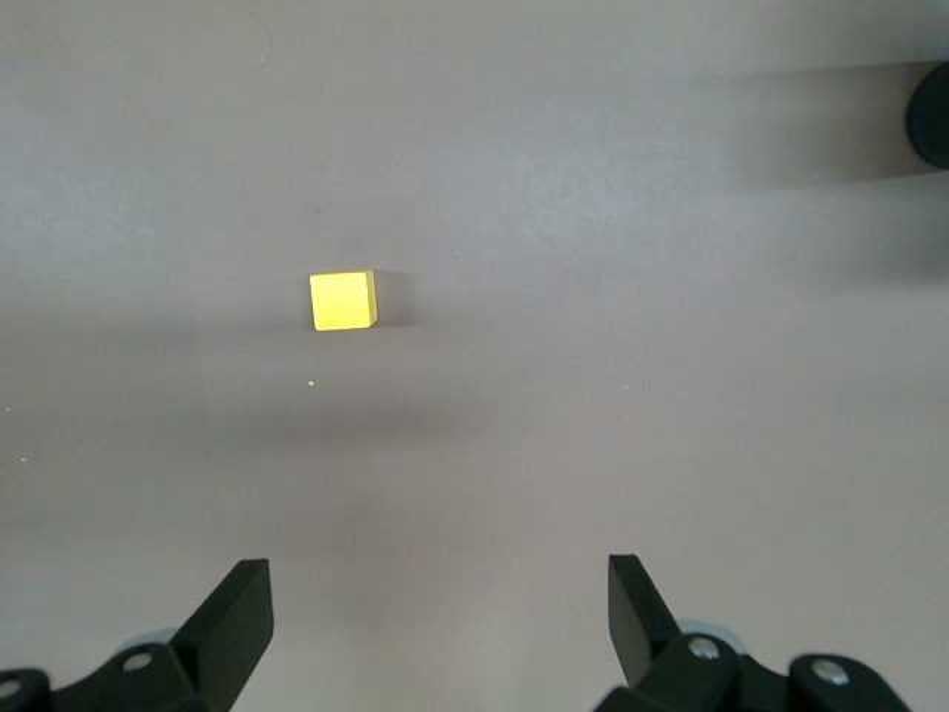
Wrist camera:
[INFO] planar fingertip move to the yellow block at x=344, y=295: Left 0.10 m, up 0.07 m
[INFO] the yellow block at x=344, y=295 distance to camera: 0.50 m
